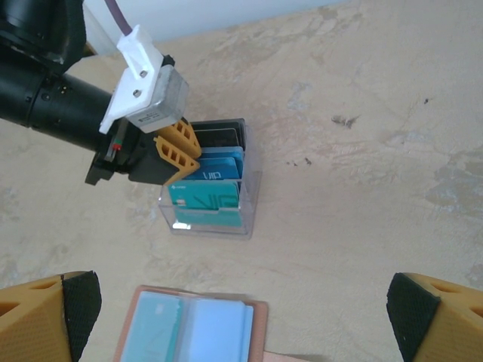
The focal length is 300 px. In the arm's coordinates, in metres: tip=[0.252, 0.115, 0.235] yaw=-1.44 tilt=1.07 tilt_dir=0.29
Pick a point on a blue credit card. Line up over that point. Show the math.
Blue credit card: at (222, 167)
Spot straight below the gripper: (314, 342)
Gap right in the image ≈ -0.075 m
Gap up in the image ≈ 0.174 m
Image right, in the arm's axes = (cos(yaw), sin(yaw)) = (cos(-1.44), sin(-1.44)) = (0.130, -0.991)
Image up, in the arm's axes = (-sin(yaw), cos(yaw)) = (0.991, 0.130)
Move = gap right × image right + gap up × image up = -0.075 × (0.130, -0.991) + 0.174 × (0.991, 0.130) = (0.163, 0.097) m
Goal = tip + move = (0.252, 0.115) + (0.163, 0.097) = (0.415, 0.212) m
Distance to move = √(0.163² + 0.097²) = 0.190 m
Lined up before moving (within 0.02 m)? 0.190 ≥ 0.02, so no
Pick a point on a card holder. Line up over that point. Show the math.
Card holder: at (223, 222)
Spot straight below the gripper: (314, 342)
Gap right in the image ≈ -0.086 m
Gap up in the image ≈ 0.126 m
Image right, in the arm's axes = (cos(yaw), sin(yaw)) = (cos(-1.44), sin(-1.44)) = (0.130, -0.991)
Image up, in the arm's axes = (-sin(yaw), cos(yaw)) = (0.991, 0.130)
Move = gap right × image right + gap up × image up = -0.086 × (0.130, -0.991) + 0.126 × (0.991, 0.130) = (0.114, 0.102) m
Goal = tip + move = (0.252, 0.115) + (0.114, 0.102) = (0.366, 0.217) m
Distance to move = √(0.114² + 0.102²) = 0.153 m
Lined up before moving (within 0.02 m)? 0.153 ≥ 0.02, so no
